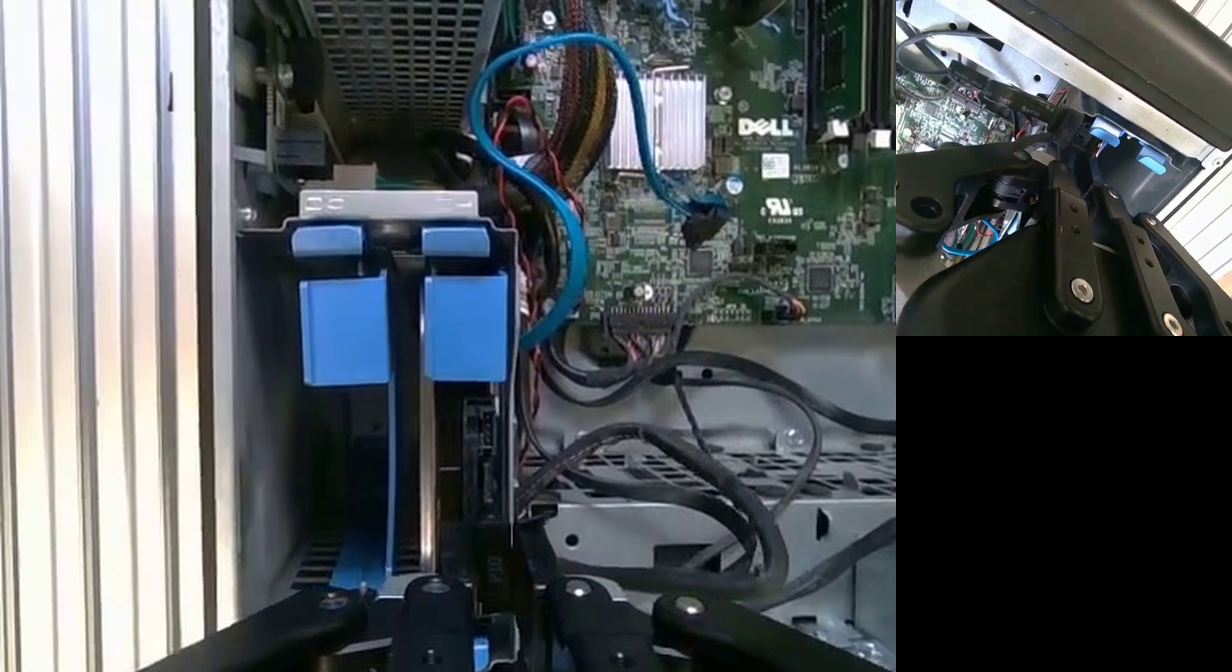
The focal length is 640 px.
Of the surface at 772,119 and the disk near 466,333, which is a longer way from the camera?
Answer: The surface at 772,119
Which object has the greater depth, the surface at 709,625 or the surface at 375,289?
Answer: The surface at 375,289
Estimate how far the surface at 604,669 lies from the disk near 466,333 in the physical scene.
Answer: 9.0cm
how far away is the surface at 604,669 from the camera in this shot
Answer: 8.4cm
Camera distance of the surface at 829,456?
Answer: 29.8cm
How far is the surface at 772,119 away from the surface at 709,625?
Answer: 27.7cm
